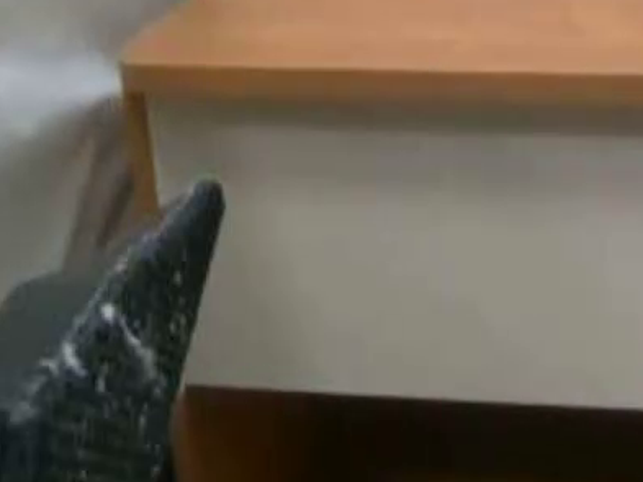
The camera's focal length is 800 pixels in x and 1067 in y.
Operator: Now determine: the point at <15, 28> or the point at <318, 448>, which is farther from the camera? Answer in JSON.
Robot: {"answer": "point at <318, 448>"}
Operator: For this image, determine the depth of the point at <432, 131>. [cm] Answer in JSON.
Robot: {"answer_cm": 43.6}
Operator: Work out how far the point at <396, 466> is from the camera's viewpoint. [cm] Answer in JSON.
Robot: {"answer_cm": 80.0}
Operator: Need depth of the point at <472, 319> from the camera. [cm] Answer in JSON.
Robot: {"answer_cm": 47.1}
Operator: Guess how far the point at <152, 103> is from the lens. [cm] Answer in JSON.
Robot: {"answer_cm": 47.7}
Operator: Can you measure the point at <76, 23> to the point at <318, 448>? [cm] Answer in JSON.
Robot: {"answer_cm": 40.8}
